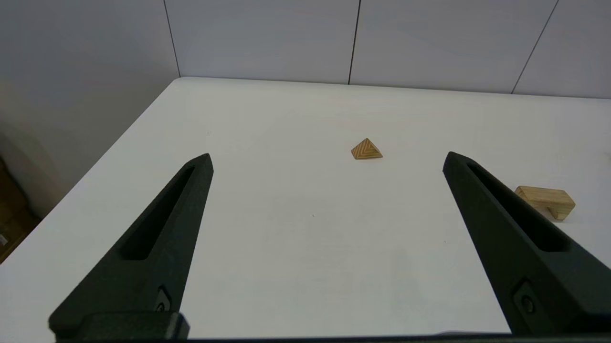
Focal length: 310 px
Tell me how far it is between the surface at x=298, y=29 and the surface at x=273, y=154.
32.0 cm

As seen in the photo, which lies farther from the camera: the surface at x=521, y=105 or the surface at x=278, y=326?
the surface at x=521, y=105

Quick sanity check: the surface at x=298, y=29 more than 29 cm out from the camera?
yes

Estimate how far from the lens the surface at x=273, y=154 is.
49.0 cm

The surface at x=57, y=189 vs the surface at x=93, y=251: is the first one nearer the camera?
no

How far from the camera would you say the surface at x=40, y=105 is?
77.1 cm

